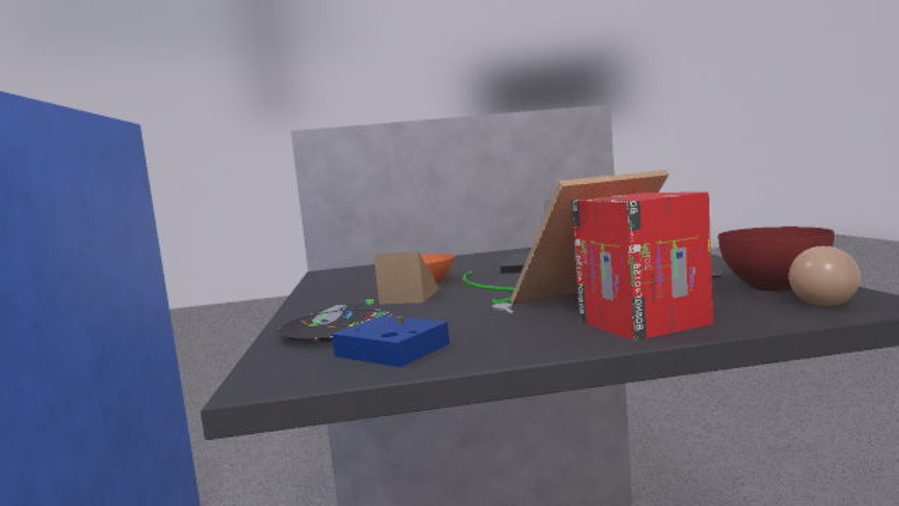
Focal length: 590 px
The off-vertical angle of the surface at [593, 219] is 0°.
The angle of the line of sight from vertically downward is 82°.
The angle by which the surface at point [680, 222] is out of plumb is 0°.
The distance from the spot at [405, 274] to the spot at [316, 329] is 16.8 cm.
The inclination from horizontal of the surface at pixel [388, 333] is 0°.
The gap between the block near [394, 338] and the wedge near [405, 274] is 17.4 cm.
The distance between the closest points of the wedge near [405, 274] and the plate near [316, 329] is 7.5 cm.
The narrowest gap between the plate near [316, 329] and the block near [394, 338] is 1.1 cm.
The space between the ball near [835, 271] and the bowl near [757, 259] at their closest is 1.4 cm.
